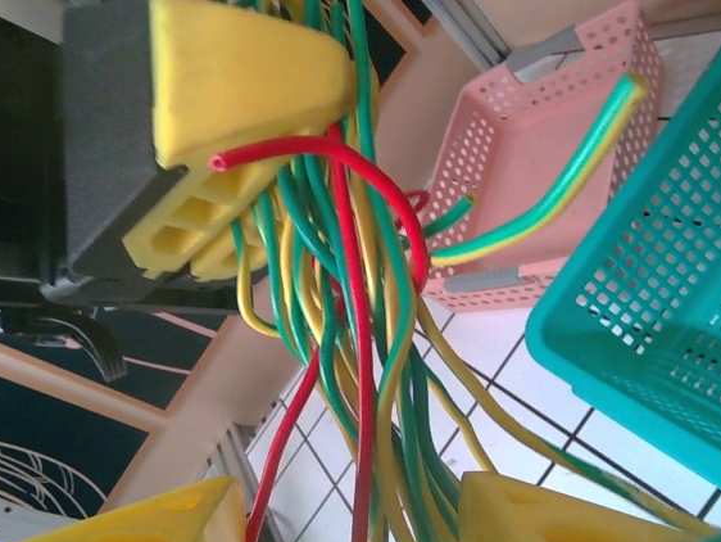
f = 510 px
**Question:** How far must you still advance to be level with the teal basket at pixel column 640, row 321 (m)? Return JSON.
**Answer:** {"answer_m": 0.260}

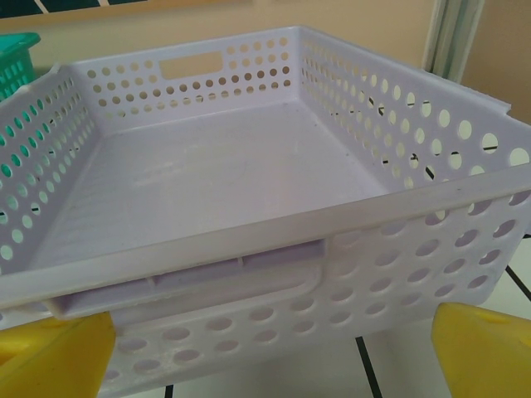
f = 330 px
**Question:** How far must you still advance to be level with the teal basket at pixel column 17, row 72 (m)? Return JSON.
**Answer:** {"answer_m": 0.257}

